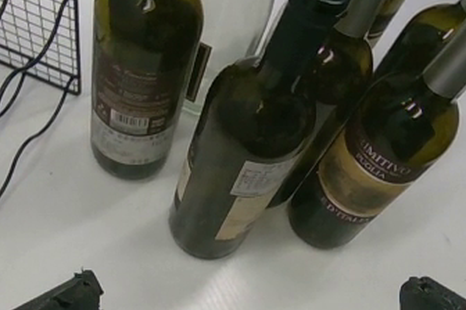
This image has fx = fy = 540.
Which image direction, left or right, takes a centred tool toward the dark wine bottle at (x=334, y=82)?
Right
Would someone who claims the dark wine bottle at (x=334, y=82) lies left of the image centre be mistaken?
Yes
